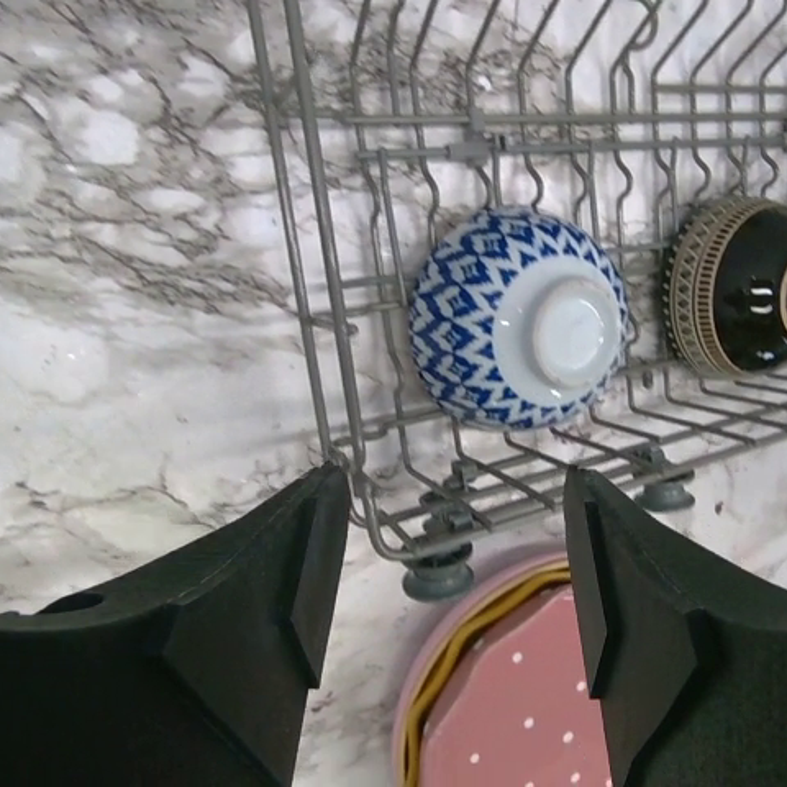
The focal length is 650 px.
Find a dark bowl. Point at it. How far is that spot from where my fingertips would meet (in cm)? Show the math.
Where the fingertips would meet: pixel (455, 483), depth ≈ 14.9 cm
Dark bowl: pixel (753, 279), depth ≈ 34.2 cm
Ahead = object depth − fingertip depth = 34.2 − 14.9 = 19.3 cm
Right of the fingertips ≈ 15.1 cm
Down from the fingertips ≈ -8.4 cm
Distance = √(ahead² + right² + down²) = √(19.3² + 15.1² + (-8.4)²) = 25.9 cm
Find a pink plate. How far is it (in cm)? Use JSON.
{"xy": [514, 722], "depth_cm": 34.5}
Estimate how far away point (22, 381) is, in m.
0.256
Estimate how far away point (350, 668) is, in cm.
35.0
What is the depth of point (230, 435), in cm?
29.7
